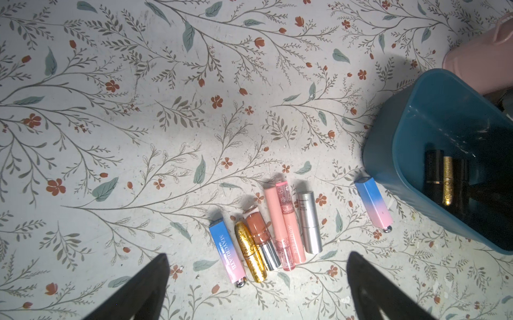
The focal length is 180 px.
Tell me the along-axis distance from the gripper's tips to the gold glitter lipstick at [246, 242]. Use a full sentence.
The fingertips would come level with the gold glitter lipstick at [246, 242] after a forward move of 93 millimetres.
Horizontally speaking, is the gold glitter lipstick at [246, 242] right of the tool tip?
No
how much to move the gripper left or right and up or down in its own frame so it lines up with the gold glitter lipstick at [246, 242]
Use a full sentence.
The in-plane displacement from the gripper axis to the gold glitter lipstick at [246, 242] amounts to 12 millimetres to the left and 98 millimetres down.
